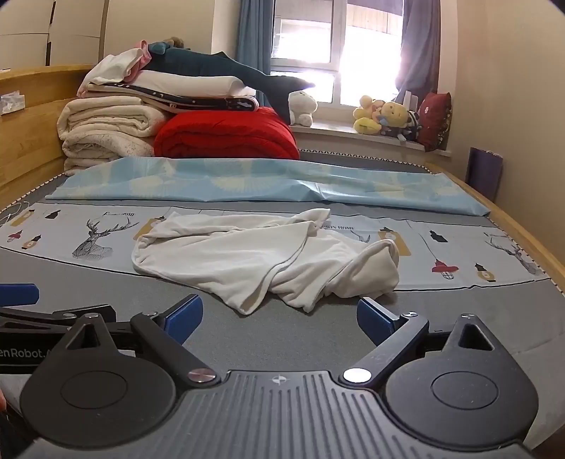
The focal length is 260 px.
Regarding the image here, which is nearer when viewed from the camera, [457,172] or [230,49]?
[457,172]

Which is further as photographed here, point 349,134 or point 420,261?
point 349,134

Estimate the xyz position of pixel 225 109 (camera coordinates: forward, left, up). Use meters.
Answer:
(0.948, 0.215, 0.508)

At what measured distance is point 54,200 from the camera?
29.50 inches

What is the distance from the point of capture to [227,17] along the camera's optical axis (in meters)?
1.249

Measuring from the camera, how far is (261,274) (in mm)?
429

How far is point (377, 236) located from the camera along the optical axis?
63.7 centimetres

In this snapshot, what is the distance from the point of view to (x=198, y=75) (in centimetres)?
95.9

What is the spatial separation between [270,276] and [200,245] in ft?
0.602

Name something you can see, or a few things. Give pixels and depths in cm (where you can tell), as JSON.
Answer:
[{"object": "bright window", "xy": [335, 53]}, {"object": "red quilt", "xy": [226, 136], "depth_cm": 88.4}, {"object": "dark teal plush", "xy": [230, 69], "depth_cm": 96.1}, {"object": "light blue sheet", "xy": [247, 179], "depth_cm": 85.1}]

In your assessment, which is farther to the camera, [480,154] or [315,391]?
[480,154]

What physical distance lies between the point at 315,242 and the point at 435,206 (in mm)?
548

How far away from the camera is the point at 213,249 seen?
52.1cm

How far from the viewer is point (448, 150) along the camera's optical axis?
1287mm

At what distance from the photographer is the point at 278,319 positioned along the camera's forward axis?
39.1 cm

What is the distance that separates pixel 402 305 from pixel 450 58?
161.9 cm

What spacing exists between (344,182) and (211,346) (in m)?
0.747

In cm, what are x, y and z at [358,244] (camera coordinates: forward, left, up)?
(56.7, -17.3, -1.5)
